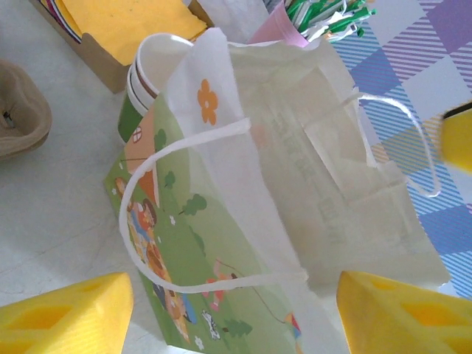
Should the end effector go left or right so it's aligned with the white bag at (320, 132)?
A. left B. right
B.
Compute the distance between the fingertips and the brown cup carrier at (26, 119).
A. 40.1 inches B. 6.7 inches C. 22.1 inches D. 12.1 inches
D.
How far away does the white bag at (320, 132) sit from the point where this was shot?
A. 1.1 inches B. 4.7 inches C. 9.8 inches D. 2.3 inches
C.
